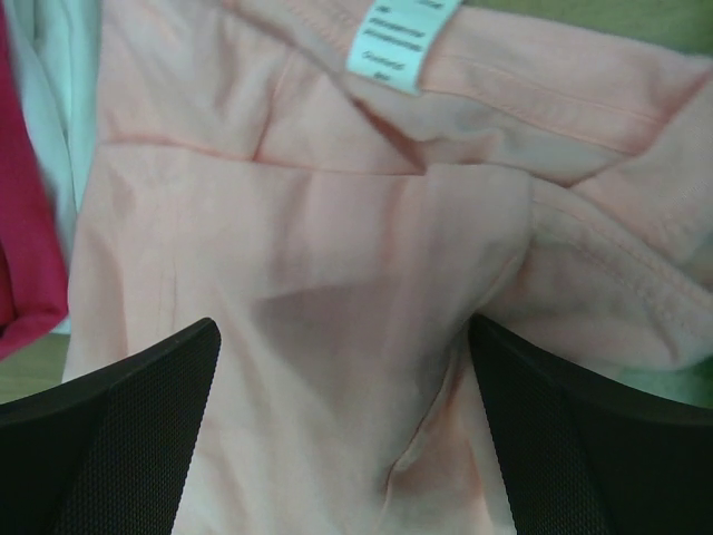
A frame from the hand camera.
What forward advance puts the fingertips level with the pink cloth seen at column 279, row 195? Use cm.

4.5 centimetres

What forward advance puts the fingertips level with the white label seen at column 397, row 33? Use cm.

6.1 centimetres

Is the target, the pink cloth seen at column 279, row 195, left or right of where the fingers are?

left

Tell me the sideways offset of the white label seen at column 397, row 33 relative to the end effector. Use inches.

right 0.7 inches

